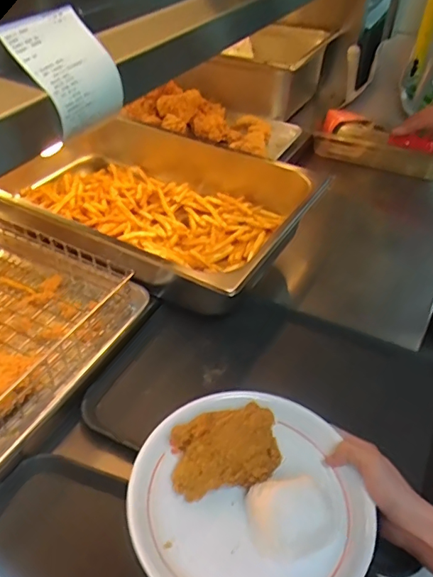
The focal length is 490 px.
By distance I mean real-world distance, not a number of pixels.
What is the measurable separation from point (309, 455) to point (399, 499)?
101 millimetres

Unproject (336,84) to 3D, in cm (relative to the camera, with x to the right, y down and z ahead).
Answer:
(26.5, -45.1, 110.2)

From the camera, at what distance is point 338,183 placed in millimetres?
1181

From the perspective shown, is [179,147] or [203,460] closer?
[203,460]

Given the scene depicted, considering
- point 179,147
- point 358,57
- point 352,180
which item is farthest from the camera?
point 352,180

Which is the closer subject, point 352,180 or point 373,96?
point 373,96

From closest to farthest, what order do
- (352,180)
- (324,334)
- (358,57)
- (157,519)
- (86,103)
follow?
(86,103)
(157,519)
(324,334)
(358,57)
(352,180)

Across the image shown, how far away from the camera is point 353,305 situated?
162.2 centimetres

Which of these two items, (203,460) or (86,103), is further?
(203,460)

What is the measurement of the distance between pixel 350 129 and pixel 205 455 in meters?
0.793

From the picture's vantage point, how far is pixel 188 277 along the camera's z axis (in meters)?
0.593

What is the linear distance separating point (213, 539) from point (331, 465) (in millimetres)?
137

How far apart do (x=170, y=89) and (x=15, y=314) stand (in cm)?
62.5

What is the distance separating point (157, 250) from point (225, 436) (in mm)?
326

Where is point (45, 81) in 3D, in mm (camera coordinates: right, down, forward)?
(-124, -149, 354)

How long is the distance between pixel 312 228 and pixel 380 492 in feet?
3.373

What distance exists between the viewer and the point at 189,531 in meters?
0.450

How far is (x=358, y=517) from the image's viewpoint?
0.447 meters

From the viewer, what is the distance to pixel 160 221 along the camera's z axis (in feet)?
2.687

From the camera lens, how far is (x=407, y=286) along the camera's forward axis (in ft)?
4.640

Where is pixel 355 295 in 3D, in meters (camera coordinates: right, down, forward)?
(0.441, 0.023, 1.573)

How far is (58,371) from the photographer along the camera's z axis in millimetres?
587

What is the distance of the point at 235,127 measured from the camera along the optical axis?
1.005 meters
